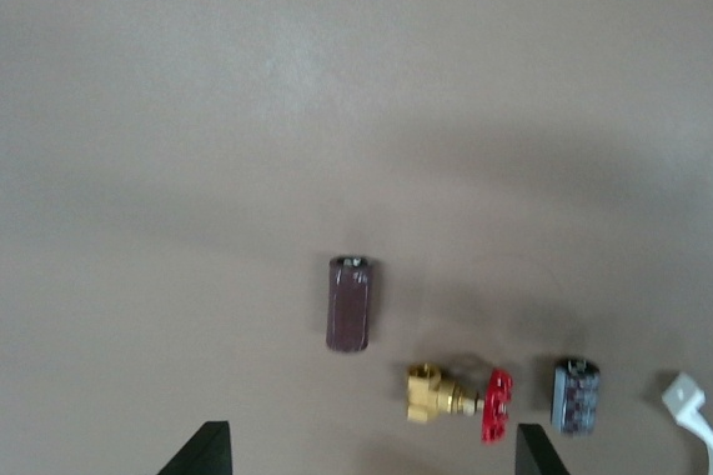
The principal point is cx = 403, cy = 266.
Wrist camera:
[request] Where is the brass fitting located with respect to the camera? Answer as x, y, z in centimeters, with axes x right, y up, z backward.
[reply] (2.1, -9.0, -33.7)
